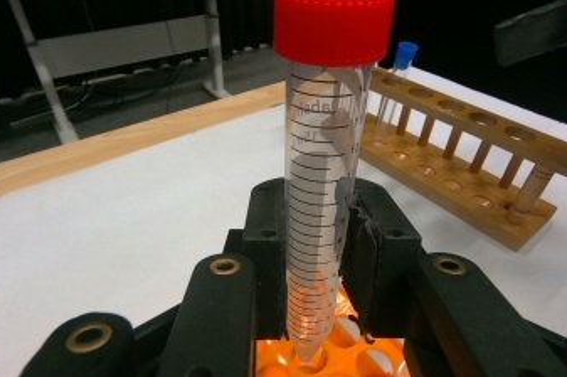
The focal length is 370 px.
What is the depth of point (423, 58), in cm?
109.1
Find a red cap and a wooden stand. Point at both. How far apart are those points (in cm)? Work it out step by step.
Red cap: pixel (332, 27), depth ≈ 5.6 cm
Wooden stand: pixel (505, 209), depth ≈ 31.9 cm
Offset in the image plane ≈ 19.3 cm
Depth offset = 31.9 - 5.6 = 26.3 cm
Distance = √(offset in the image plane² + depth offset²) = √(19.3² + 26.3²) = 32.6 cm
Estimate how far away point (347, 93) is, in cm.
6.3
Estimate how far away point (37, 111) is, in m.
1.76
